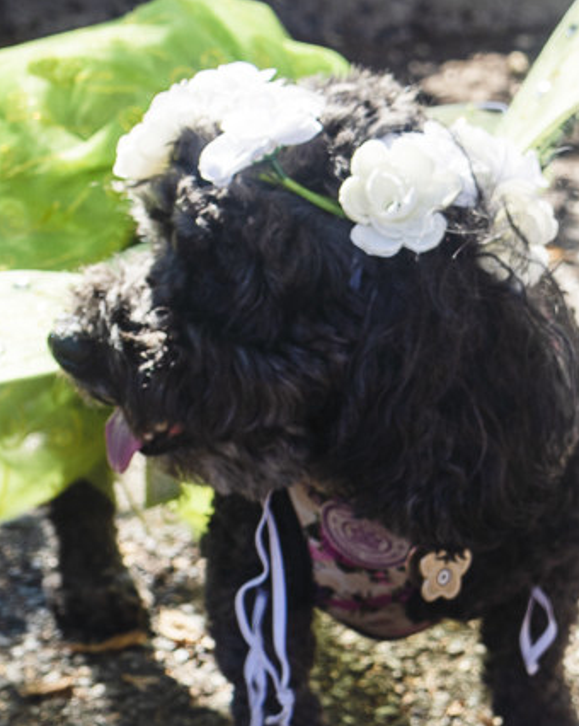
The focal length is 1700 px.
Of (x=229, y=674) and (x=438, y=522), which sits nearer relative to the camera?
(x=438, y=522)

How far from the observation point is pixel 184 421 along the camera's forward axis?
2167mm

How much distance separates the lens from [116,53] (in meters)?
2.83

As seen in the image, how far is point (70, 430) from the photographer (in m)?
2.91

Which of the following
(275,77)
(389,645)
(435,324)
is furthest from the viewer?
(389,645)

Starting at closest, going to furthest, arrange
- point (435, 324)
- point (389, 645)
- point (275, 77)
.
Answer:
point (435, 324), point (275, 77), point (389, 645)

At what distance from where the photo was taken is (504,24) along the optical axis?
566 centimetres

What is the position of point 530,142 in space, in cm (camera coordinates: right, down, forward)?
(33, -30, 235)

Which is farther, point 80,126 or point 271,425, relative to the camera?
point 80,126

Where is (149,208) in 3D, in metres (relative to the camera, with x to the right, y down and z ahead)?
(-0.19, -0.20, 2.27)

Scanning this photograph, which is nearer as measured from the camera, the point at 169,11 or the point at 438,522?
the point at 438,522

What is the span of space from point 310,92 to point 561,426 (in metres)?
0.55

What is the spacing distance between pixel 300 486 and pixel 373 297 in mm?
397

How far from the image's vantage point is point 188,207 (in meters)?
2.16

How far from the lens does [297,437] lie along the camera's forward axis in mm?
2217

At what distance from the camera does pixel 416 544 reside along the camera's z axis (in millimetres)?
2286

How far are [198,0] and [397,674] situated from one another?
1.28 meters

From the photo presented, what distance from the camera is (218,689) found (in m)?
3.15

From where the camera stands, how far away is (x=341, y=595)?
257 cm

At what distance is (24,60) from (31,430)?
2.05 ft

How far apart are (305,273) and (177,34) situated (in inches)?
35.8

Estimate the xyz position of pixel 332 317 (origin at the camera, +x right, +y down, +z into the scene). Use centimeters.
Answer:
(5, -6, 215)

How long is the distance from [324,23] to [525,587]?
352cm
